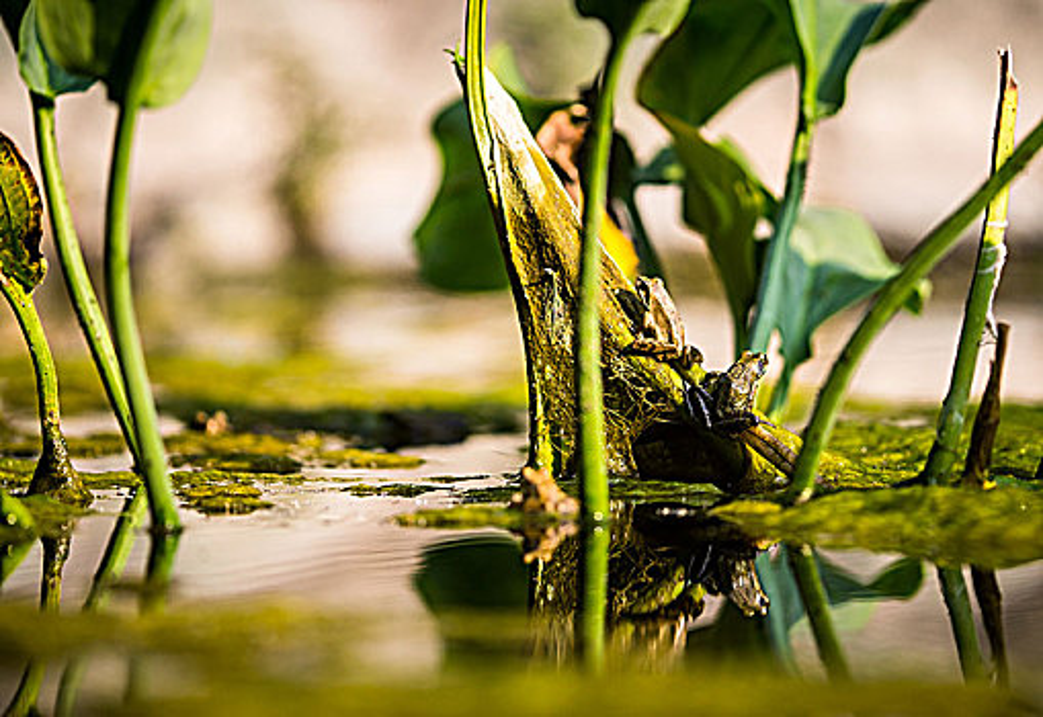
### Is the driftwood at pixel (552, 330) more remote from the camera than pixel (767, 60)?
No

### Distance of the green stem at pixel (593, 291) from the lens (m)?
Roughly 0.65 m

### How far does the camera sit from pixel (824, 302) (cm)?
Roughly 102 cm

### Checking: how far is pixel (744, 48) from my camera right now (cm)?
Roughly 102 cm

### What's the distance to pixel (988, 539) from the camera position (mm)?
Roughly 653 mm

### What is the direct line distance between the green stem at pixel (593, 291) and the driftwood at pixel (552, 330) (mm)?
Roughly 86 mm

